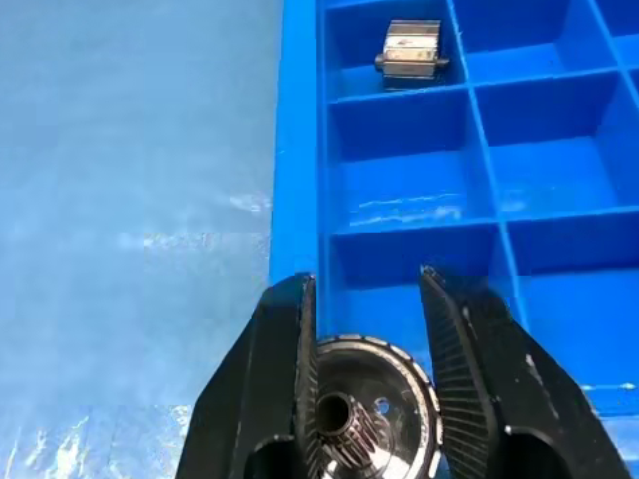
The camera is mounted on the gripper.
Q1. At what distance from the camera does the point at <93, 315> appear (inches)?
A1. about 7.8 inches

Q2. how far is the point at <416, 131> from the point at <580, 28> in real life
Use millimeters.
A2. about 80 millimeters

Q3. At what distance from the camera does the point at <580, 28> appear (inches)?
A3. about 8.2 inches

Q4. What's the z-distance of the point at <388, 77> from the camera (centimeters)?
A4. about 20.9 centimeters

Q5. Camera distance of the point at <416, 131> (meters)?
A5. about 0.203 meters

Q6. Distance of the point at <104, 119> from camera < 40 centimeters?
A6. yes

